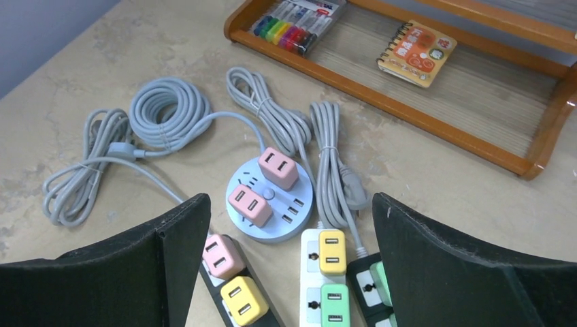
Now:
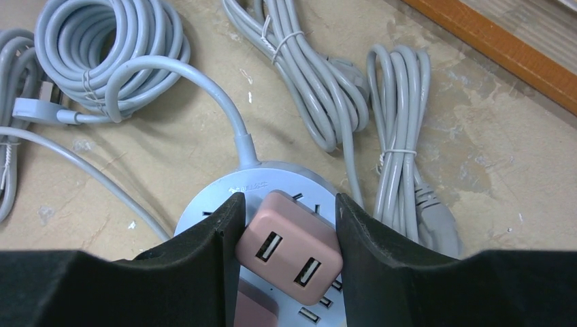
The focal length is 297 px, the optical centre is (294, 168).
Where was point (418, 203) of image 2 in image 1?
[340, 174]
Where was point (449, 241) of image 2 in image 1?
[358, 189]
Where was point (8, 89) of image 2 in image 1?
[108, 138]
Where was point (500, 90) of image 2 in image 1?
[384, 122]
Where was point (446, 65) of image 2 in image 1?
[354, 112]
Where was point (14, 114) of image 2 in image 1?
[110, 150]
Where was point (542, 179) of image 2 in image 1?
[415, 164]
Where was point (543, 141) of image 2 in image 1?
[412, 145]
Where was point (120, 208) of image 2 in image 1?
[161, 206]
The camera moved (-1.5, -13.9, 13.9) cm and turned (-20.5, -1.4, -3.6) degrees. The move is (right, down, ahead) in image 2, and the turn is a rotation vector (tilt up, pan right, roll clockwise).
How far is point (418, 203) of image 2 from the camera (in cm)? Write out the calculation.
In image 1: (340, 174)
Lens distortion: small
Without the rotation = (340, 174) rotated by (20.5, 1.4, 3.6) degrees = (353, 67)
Parallax in y = 67 - 203 = -136 px
Pixels from centre = 67 - 168 = -101 px
Depth = (focal length * move down - pixels from centre * move ahead) / parallax = (297 * (-13.9) - (-101) * 13.9) / (-136) = (-4128.3 - (-1403.9)) / (-136) = -2724.4 / (-136) = 20.0 cm
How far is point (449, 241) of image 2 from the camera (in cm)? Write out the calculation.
In image 1: (358, 189)
Lens distortion: small
Without the rotation = (358, 189) rotated by (20.5, 1.4, 3.6) degrees = (370, 85)
Parallax in y = 85 - 241 = -156 px
Pixels from centre = 85 - 168 = -83 px
Depth = (focal length * move down - pixels from centre * move ahead) / parallax = (297 * (-13.9) - (-83) * 13.9) / (-156) = (-4128.3 - (-1153.7)) / (-156) = -2974.6 / (-156) = 19.1 cm
